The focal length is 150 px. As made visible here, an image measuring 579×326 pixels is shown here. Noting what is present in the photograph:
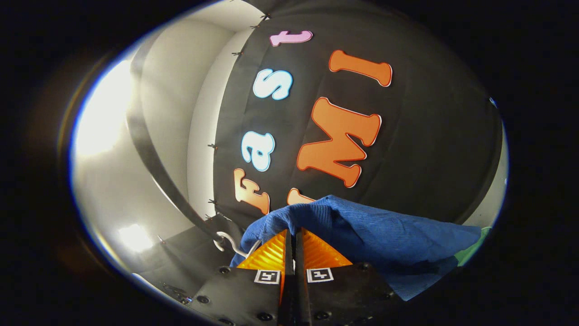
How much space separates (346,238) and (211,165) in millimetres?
1161

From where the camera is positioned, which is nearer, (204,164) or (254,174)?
(254,174)

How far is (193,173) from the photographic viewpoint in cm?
121.0

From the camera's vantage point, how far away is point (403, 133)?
47.0 centimetres

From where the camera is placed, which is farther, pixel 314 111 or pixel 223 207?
pixel 223 207

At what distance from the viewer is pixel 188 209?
14.5 centimetres

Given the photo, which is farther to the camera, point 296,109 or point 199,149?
point 199,149

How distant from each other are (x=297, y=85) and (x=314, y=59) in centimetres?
19.0

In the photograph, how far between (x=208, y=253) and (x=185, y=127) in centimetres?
132.9

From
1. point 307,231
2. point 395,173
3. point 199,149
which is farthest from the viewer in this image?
point 199,149

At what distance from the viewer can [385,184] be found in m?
0.566

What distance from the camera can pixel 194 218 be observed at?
158mm

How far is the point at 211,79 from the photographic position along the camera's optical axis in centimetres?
92.5

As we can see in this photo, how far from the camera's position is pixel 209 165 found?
3.489ft

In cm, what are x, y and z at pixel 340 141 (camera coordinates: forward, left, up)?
(58.7, -21.5, 12.4)

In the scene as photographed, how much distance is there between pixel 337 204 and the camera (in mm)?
149

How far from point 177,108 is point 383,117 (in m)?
1.633

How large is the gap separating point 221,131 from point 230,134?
10.6 centimetres

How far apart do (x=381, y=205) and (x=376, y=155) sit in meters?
0.291

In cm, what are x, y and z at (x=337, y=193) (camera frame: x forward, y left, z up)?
(65.3, -22.3, -14.3)

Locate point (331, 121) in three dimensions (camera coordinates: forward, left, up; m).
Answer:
(0.576, -0.178, 0.221)

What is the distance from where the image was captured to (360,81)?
472mm

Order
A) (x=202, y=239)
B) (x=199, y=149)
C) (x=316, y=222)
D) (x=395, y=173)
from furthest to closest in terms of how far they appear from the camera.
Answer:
(x=199, y=149) → (x=202, y=239) → (x=395, y=173) → (x=316, y=222)
